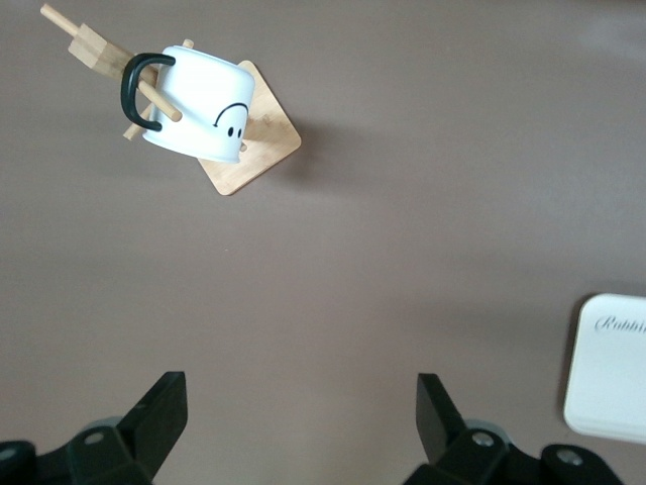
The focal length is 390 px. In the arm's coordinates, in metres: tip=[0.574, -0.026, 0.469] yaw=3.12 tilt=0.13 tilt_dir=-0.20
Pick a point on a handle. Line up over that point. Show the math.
Handle: pixel (139, 61)
Where the gripper would land: (358, 266)
Offset right in the image ≈ -0.157 m
Offset up in the image ≈ 0.205 m
Image right, in the arm's axes = (cos(yaw), sin(yaw)) = (cos(3.12), sin(3.12)) = (-1.000, 0.022)
Image up, in the arm's axes = (-sin(yaw), cos(yaw)) = (-0.022, -1.000)
Move = offset right × image right + offset up × image up = -0.157 × (-1.000, 0.022) + 0.205 × (-0.022, -1.000) = (0.152, -0.208) m
Goal = tip + move = (0.574, -0.026) + (0.152, -0.208) = (0.726, -0.234) m
Distance to move = √(0.152² + (-0.208)²) = 0.258 m
Lined up to begin with (within 0.02 m)? 0.258 ≥ 0.02, so no
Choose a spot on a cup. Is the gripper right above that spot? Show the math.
Cup: pixel (212, 90)
Where the gripper would land: (358, 266)
Offset right in the image ≈ -0.110 m
Offset up in the image ≈ 0.189 m
Image right, in the arm's axes = (cos(yaw), sin(yaw)) = (cos(3.12), sin(3.12)) = (-1.000, 0.022)
Image up, in the arm's axes = (-sin(yaw), cos(yaw)) = (-0.022, -1.000)
Move = offset right × image right + offset up × image up = -0.110 × (-1.000, 0.022) + 0.189 × (-0.022, -1.000) = (0.106, -0.191) m
Goal = tip + move = (0.574, -0.026) + (0.106, -0.191) = (0.680, -0.217) m
Distance to move = √(0.106² + (-0.191)²) = 0.218 m
Lined up (within 0.02 m)? 0.218 ≥ 0.02, so no
